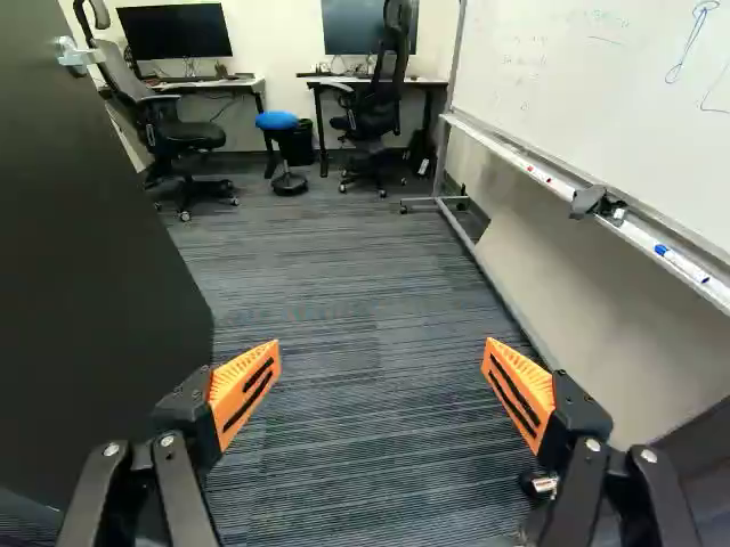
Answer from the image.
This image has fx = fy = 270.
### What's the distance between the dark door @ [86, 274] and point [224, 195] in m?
1.96

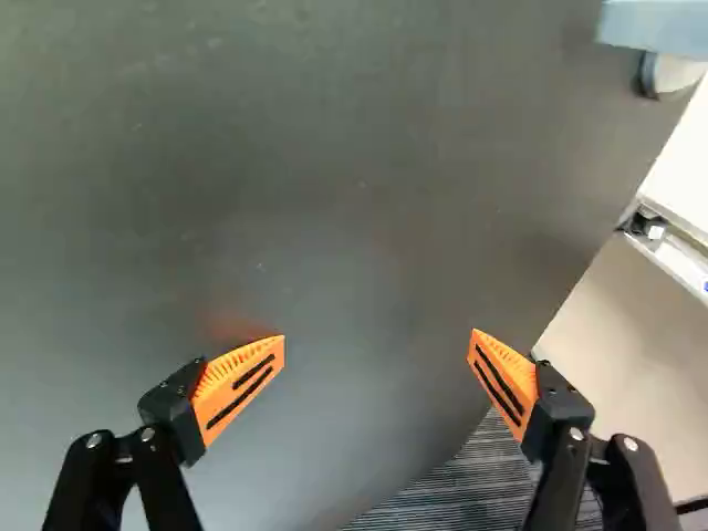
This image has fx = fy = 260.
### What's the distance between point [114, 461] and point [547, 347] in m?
1.25

